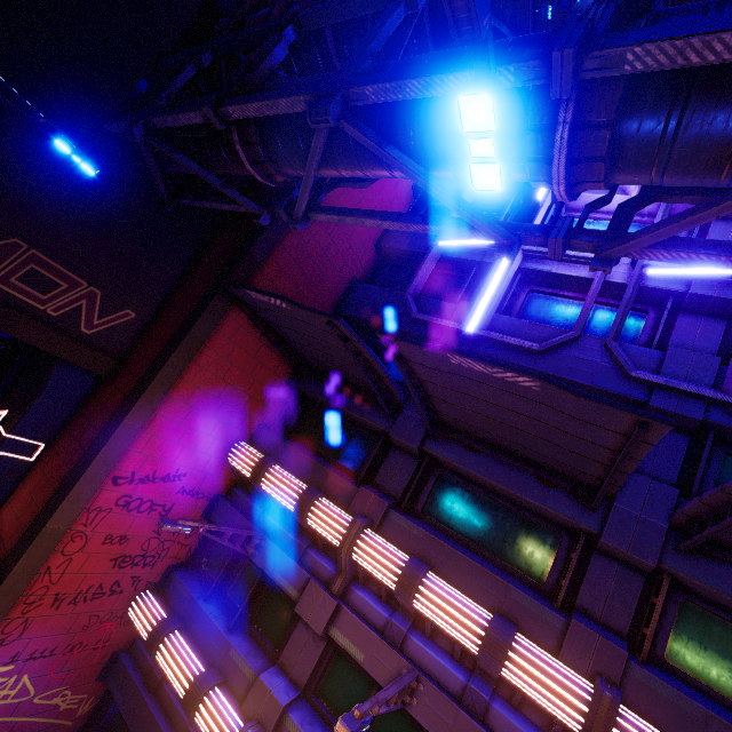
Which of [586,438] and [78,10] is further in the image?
[78,10]

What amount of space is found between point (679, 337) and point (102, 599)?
1555 cm

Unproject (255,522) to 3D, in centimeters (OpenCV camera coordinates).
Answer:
(-319, 451, 1057)

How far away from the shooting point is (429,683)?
716cm

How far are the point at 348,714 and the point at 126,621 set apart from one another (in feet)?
27.7

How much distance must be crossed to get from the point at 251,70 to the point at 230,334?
229 inches

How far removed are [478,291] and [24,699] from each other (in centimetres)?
1504

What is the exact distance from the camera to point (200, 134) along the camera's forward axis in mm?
6797

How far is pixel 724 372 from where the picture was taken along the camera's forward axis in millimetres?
7594

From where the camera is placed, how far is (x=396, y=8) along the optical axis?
446 cm

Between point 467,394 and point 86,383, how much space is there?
945 centimetres

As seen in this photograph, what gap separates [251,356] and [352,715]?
8.20 metres

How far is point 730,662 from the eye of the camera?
20.6 feet

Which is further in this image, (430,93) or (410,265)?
(410,265)

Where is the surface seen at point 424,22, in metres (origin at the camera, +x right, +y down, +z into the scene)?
(0.88, -5.12, 5.46)

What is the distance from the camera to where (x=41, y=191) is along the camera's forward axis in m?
7.63

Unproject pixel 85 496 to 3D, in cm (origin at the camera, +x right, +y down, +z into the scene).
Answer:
(-617, 288, 805)

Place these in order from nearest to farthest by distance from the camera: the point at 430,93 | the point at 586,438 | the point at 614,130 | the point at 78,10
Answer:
the point at 614,130, the point at 430,93, the point at 586,438, the point at 78,10

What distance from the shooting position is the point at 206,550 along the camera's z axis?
36.9 feet

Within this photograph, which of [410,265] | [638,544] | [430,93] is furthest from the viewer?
[410,265]

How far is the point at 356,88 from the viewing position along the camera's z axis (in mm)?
4000

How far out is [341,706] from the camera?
813cm

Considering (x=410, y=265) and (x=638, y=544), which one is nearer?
(x=638, y=544)
